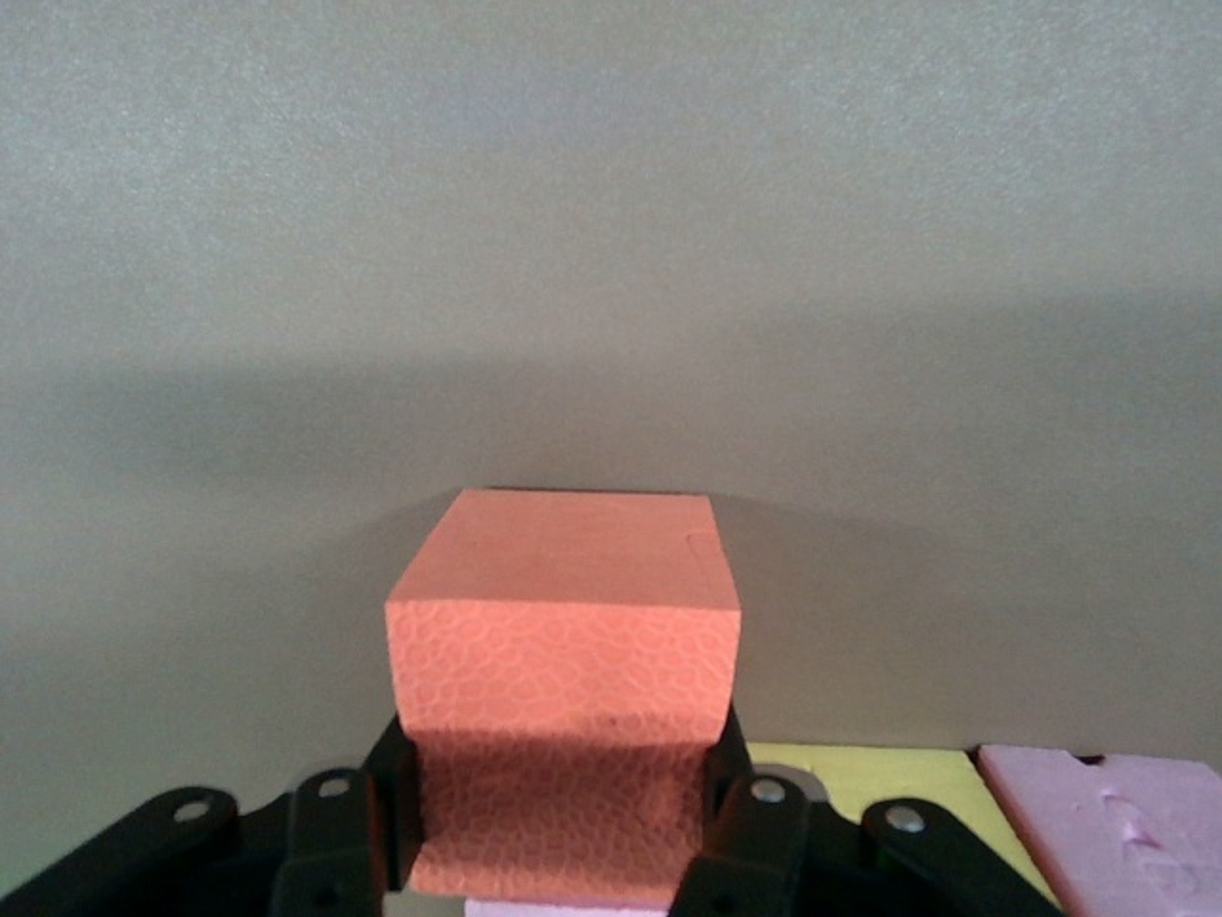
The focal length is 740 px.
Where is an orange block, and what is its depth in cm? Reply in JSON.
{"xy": [562, 625], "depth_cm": 12.1}
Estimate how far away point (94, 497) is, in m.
0.192
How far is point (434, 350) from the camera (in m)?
0.175
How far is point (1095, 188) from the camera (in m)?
0.157
